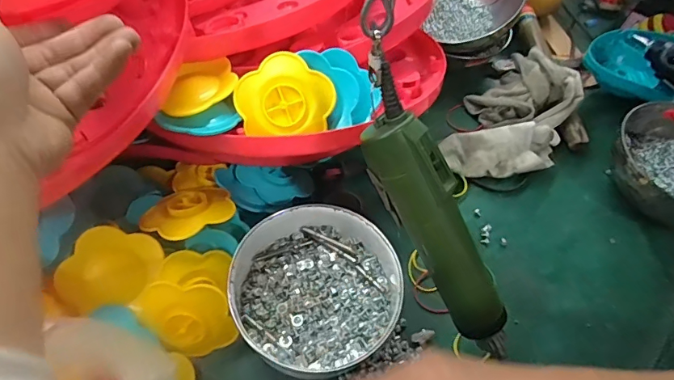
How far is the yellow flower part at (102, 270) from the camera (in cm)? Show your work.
Edges: (55, 270), (159, 270)
Physical size across the view ≈ 8.3 cm
Size in pixels = 159 - 55 = 104 px
Focal length ≈ 460 px
Depth = focal length * physical size / size in pixels = 460 * 8.3 / 104 = 36.7 cm
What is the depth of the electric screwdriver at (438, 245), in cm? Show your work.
Edges: (374, 122), (504, 358)
Physical size across the view ≈ 20.1 cm
Size in pixels = sqrt((504 - 374)^2 + (358 - 122)^2) = 269 px
Depth = focal length * physical size / size in pixels = 460 * 20.1 / 269 = 34.4 cm
